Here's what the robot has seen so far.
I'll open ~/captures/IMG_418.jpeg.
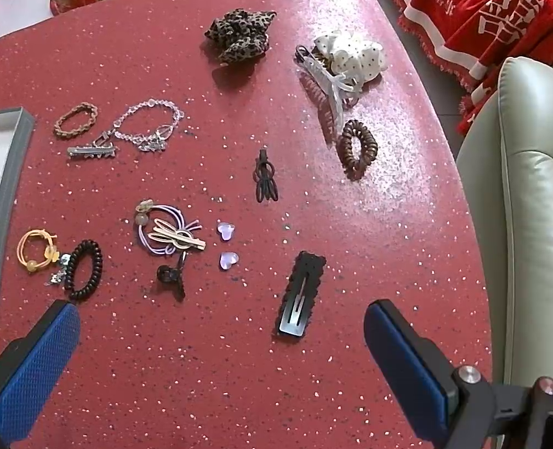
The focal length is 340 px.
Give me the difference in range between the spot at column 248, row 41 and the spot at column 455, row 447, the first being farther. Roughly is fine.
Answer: Approx. 0.30 m
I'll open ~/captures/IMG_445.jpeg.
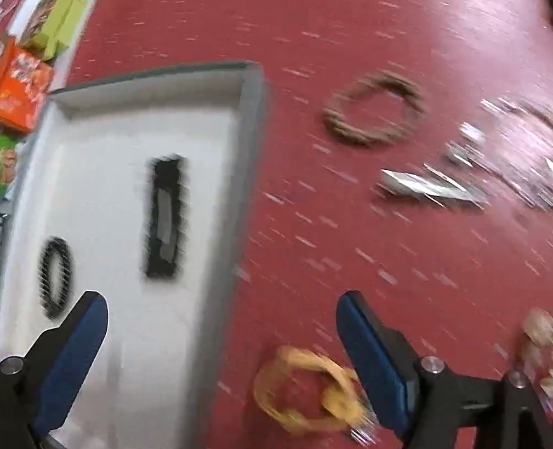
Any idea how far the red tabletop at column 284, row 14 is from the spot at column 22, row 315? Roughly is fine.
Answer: Approx. 0.36 m
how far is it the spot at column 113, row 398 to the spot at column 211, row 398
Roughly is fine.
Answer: Approx. 0.09 m
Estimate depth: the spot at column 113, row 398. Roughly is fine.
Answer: Approx. 0.21 m
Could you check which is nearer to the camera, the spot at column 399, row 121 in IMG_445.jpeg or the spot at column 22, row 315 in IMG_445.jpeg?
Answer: The spot at column 399, row 121 in IMG_445.jpeg
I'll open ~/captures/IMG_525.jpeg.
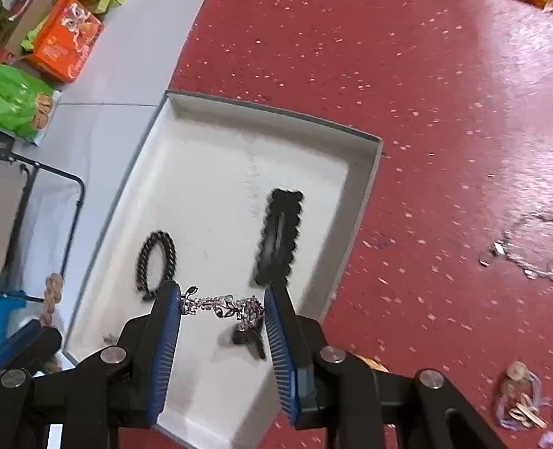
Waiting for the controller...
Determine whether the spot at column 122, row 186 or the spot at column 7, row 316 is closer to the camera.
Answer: The spot at column 122, row 186
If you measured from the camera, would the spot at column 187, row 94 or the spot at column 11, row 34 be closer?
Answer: The spot at column 187, row 94
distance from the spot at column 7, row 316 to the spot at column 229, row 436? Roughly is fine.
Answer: Approx. 1.25 m
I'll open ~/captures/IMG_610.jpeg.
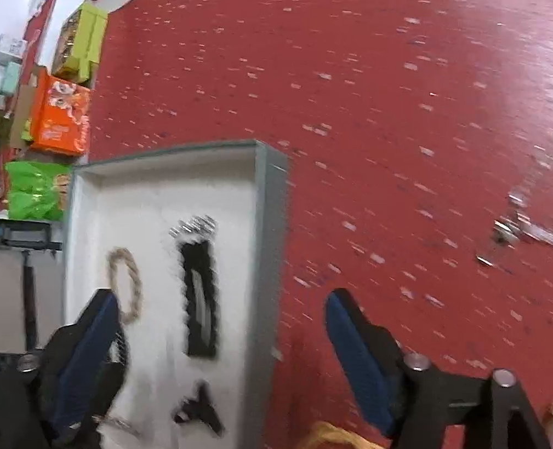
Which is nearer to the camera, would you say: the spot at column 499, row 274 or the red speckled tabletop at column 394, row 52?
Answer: The spot at column 499, row 274
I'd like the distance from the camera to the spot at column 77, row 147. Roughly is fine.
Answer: Approx. 1.27 m
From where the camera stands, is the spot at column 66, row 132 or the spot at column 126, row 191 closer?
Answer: The spot at column 126, row 191
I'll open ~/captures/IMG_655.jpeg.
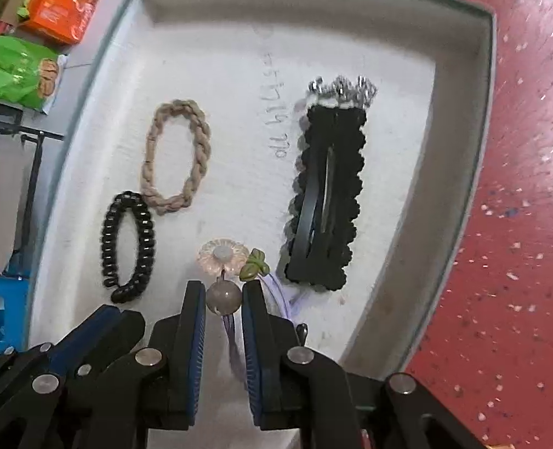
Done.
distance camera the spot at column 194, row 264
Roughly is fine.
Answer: Approx. 0.17 m
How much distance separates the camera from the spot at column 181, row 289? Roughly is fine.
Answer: Approx. 0.17 m
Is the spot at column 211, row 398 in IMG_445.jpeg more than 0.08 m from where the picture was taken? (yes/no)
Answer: Yes
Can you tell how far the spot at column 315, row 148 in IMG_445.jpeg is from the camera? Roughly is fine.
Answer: Approx. 0.21 m
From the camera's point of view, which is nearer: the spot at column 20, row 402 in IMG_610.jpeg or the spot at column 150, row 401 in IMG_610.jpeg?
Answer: The spot at column 20, row 402 in IMG_610.jpeg
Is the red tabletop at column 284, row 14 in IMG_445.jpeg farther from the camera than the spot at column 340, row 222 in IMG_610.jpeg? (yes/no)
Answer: Yes
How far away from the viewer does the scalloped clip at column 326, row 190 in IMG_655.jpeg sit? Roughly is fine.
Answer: Approx. 0.14 m
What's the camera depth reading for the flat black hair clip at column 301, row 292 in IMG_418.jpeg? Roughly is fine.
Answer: Approx. 0.31 m
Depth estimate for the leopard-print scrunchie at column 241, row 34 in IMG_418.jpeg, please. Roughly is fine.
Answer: Approx. 0.37 m
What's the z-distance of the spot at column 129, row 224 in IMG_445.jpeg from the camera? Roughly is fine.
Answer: Approx. 0.23 m
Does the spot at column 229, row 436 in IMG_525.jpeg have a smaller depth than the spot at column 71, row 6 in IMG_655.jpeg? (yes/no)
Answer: Yes
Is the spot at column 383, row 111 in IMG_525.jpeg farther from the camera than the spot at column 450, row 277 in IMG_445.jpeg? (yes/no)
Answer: Yes
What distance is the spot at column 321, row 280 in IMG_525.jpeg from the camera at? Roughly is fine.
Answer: Approx. 0.27 m
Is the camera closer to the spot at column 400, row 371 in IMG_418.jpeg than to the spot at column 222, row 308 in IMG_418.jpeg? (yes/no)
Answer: Yes
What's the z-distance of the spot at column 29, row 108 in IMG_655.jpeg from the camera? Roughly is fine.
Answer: Approx. 1.02 m
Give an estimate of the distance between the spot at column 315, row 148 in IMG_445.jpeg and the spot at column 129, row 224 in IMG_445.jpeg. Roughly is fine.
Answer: Approx. 0.14 m
